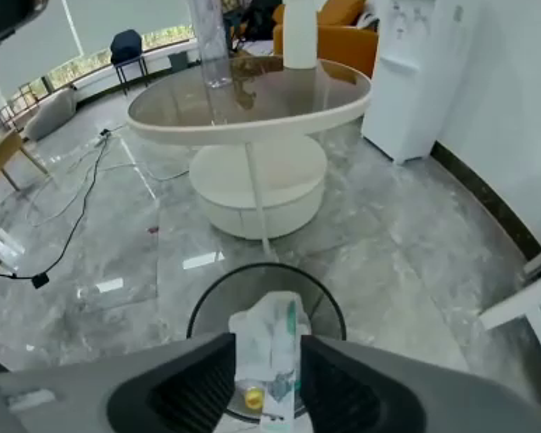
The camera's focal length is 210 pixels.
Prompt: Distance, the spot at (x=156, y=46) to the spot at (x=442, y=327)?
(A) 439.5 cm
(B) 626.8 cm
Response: A

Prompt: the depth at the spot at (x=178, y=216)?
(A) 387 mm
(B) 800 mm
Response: B

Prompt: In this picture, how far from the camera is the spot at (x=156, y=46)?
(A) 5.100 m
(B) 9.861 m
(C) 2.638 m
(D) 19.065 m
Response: C

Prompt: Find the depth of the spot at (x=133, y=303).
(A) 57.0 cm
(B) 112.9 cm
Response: A

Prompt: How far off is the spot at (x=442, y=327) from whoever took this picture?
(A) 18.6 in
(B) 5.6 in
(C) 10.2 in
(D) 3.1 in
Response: A

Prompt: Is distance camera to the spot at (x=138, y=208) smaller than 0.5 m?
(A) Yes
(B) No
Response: B

